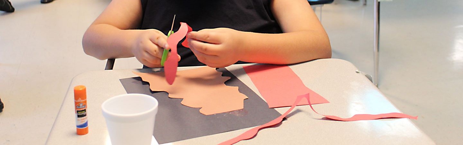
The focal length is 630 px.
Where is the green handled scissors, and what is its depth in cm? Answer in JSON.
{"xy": [167, 49], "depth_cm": 125.6}
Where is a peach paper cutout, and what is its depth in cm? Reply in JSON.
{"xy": [199, 90], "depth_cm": 125.4}
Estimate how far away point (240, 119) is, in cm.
112.4
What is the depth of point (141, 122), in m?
0.936
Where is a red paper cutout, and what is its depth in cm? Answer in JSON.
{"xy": [279, 85], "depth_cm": 128.2}
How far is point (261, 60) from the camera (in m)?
1.388
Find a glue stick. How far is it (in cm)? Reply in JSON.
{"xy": [81, 110], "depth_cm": 104.2}
